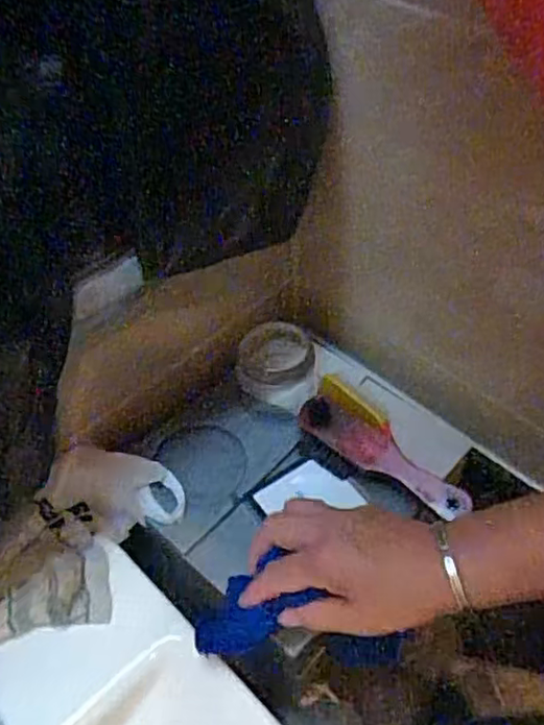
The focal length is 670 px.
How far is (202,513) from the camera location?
1.820 ft

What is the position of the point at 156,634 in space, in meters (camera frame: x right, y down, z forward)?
(-0.089, 0.209, 0.512)

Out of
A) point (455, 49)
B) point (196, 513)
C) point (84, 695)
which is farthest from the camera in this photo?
point (196, 513)

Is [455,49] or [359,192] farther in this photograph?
[359,192]

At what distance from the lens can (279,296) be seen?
591 mm

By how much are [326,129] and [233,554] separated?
0.33m

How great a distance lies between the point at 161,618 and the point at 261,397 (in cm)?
20.5

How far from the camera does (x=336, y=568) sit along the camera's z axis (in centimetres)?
41.9

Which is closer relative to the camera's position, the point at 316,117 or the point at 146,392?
the point at 316,117

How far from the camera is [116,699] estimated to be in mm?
498

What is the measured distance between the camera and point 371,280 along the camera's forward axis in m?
0.58

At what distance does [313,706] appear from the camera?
1.887 feet

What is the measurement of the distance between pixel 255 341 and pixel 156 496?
0.533ft

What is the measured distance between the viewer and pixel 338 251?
557 mm

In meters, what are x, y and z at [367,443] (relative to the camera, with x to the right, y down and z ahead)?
(0.080, 0.068, 0.558)

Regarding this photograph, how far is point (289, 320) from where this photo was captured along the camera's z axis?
0.61m

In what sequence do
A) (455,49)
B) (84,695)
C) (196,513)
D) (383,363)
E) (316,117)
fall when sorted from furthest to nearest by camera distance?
(383,363), (196,513), (84,695), (316,117), (455,49)

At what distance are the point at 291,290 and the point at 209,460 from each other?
16.7 cm

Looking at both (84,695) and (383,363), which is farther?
(383,363)

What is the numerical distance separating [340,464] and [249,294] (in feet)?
0.55

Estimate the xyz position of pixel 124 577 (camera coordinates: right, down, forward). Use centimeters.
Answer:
(-11.6, 17.0, 52.8)

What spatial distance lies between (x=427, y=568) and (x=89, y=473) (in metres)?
0.29

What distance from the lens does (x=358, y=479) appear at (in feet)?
1.83
